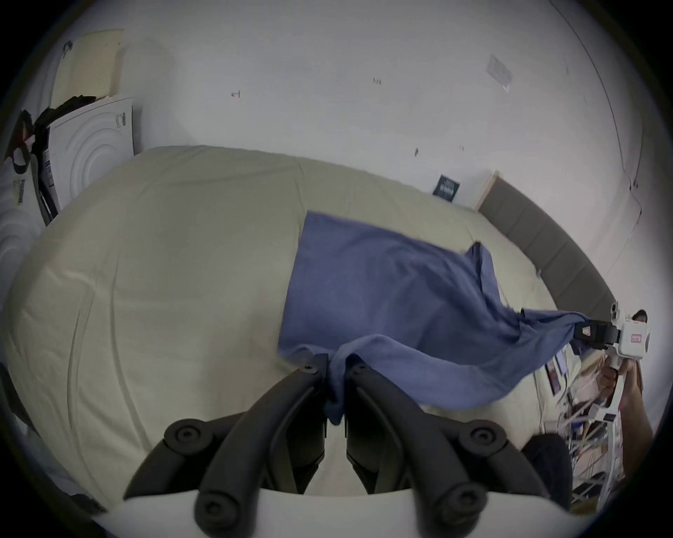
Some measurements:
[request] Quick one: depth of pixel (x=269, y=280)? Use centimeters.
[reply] Roughly 28.0 cm
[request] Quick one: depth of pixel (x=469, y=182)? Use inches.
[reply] Roughly 41.7 in
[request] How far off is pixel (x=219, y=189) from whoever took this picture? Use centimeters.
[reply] Roughly 41.9 cm
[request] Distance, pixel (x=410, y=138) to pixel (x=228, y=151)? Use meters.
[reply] Roughly 0.907 m
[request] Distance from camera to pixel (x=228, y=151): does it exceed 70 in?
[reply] No
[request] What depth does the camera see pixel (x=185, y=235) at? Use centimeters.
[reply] Roughly 28.7 cm
